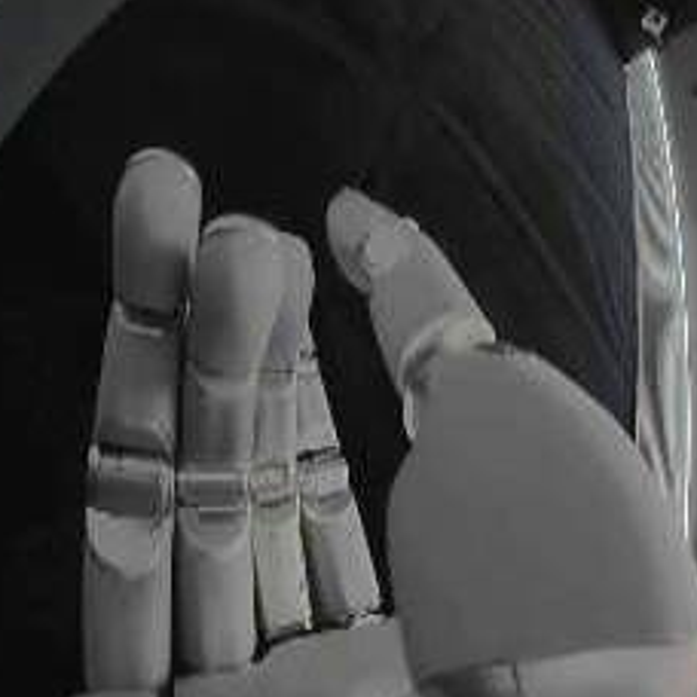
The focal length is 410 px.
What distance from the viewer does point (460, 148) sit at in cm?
102.1

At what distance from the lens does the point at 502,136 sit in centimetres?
117.0

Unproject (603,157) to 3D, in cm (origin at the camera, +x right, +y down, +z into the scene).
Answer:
(126.4, -79.5, 174.3)

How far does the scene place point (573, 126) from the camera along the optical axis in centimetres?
154.3

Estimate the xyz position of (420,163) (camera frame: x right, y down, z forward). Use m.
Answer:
(0.162, -0.344, 0.908)

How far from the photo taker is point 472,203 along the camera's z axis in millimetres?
1025

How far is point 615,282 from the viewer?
63.54 inches

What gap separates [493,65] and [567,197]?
503 mm

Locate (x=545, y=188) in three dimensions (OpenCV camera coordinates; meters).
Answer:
(0.680, -0.460, 1.297)

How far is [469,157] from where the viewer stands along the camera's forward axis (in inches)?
40.96

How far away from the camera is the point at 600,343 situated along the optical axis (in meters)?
1.424

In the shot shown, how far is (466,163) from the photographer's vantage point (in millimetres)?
1028

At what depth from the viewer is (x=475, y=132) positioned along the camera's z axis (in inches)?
42.39
